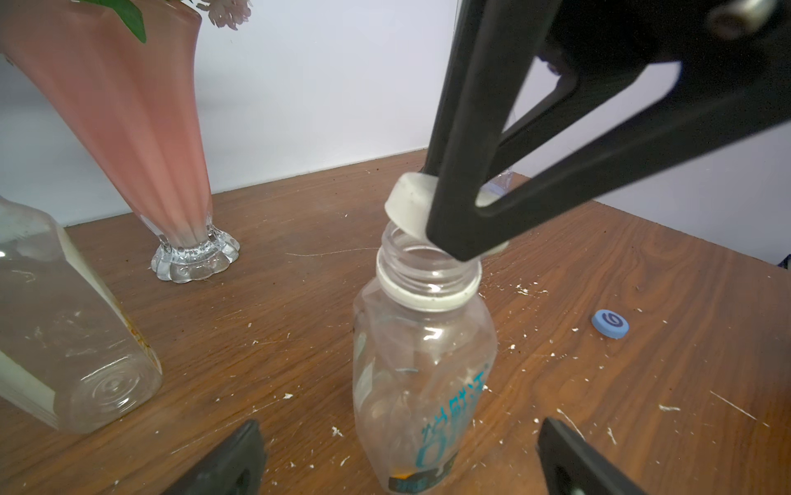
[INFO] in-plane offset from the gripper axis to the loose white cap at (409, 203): right by 0.4 cm and up by 6.6 cm
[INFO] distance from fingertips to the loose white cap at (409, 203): 7.0 cm
